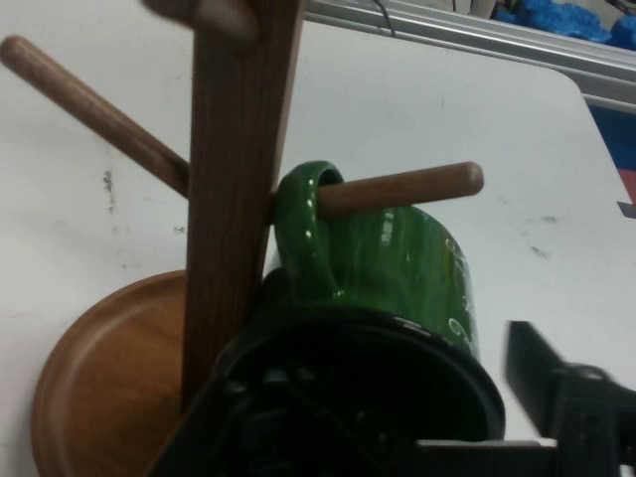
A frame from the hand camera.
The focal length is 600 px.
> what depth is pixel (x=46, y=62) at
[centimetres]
roughly 16.2 centimetres
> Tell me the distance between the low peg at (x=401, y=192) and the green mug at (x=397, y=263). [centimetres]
roughly 2.8 centimetres
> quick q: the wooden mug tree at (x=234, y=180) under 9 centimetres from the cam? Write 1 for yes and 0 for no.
0
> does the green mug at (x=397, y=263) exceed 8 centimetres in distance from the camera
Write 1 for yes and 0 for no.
1
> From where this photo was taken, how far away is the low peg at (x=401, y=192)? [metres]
roughly 0.172 metres
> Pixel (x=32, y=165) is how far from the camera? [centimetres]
roughly 39.4 centimetres
